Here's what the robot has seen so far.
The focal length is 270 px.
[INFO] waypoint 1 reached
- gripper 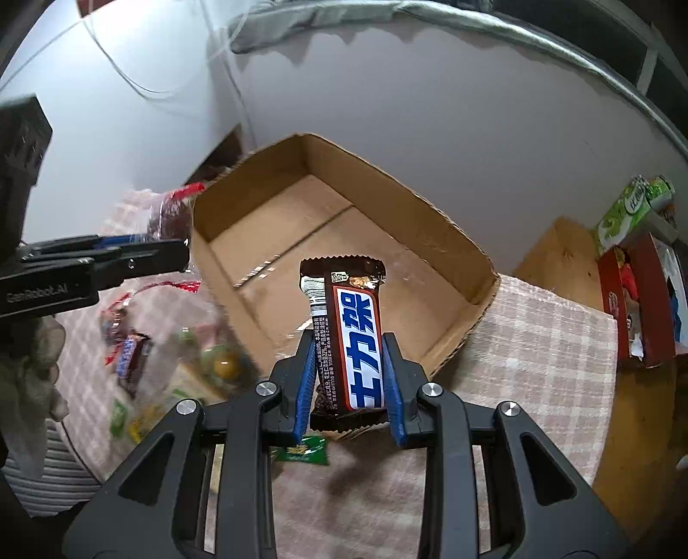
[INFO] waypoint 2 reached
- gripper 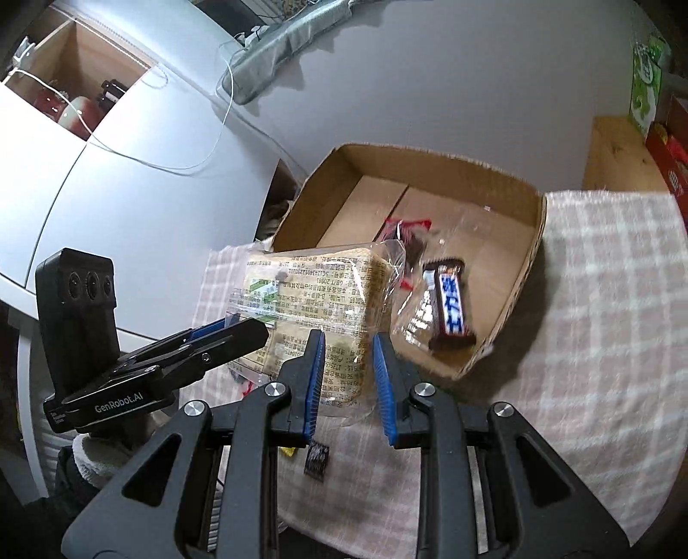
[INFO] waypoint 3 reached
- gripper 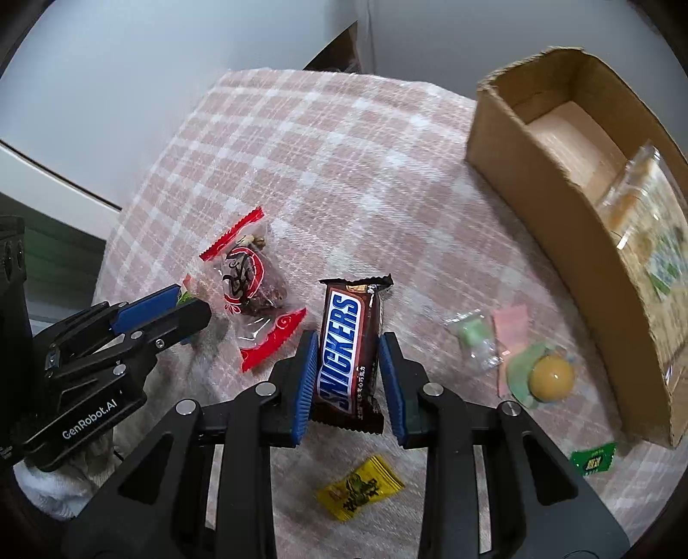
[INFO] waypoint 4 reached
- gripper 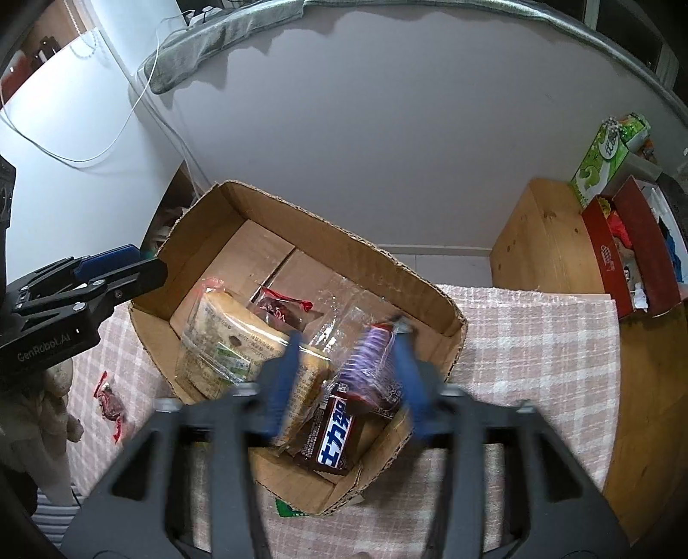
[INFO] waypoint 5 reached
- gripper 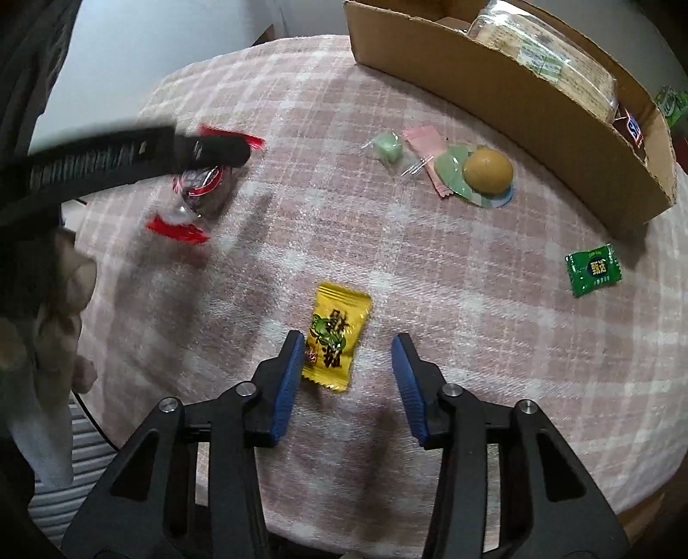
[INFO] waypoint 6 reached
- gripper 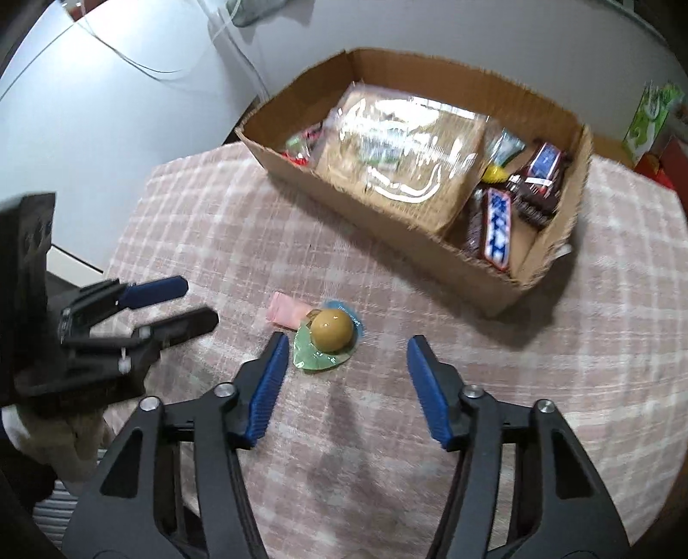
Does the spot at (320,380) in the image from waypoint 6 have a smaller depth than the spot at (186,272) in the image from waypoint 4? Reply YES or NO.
YES.
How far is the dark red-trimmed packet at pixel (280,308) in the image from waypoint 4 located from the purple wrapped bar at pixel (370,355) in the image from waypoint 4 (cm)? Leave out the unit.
9.0
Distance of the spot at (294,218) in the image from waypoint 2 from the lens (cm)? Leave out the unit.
31.8
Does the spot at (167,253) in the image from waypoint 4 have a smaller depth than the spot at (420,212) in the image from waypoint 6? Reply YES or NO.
NO.
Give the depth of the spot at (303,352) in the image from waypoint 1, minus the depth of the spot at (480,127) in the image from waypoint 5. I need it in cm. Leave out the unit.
-4.3
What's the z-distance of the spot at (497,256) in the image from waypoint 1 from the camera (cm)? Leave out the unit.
81.9
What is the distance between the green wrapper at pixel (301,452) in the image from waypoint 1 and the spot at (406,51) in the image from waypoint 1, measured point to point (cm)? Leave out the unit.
63.2
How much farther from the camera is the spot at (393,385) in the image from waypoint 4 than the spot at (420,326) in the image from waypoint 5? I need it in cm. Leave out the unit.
4.1
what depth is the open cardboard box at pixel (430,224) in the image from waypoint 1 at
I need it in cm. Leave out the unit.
21.1
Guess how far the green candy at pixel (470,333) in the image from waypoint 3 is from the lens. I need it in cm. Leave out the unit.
12.7
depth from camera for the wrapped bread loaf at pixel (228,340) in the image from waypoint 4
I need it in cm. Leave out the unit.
16.5
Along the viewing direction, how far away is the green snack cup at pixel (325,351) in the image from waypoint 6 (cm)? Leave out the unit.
16.5
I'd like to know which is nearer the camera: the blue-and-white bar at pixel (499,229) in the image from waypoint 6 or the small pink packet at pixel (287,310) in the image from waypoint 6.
blue-and-white bar
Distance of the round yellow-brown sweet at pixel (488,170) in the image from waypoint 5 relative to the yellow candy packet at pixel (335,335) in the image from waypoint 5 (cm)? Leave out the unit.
11.6
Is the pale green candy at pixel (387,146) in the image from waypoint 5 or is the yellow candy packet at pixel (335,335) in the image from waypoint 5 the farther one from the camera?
pale green candy
